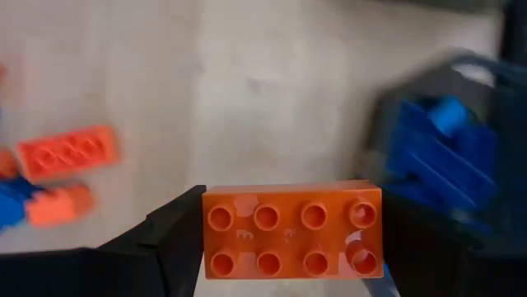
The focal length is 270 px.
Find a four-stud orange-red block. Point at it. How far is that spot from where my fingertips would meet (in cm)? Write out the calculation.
Where the fingertips would meet: pixel (292, 195), depth ≈ 10.9 cm
Four-stud orange-red block: pixel (288, 231), depth ≈ 9.1 cm
Ahead = object depth - fingertip depth = 9.1 - 10.9 = -1.8 cm
Right of the fingertips ≈ -0.3 cm
Down from the fingertips ≈ 1.0 cm
Total distance = √(ahead² + right² + down²) = √((-1.8)² + (-0.3)² + 1.0²) = 2.1 cm
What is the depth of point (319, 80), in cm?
25.6
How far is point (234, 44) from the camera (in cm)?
24.2
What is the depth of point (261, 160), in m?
0.255
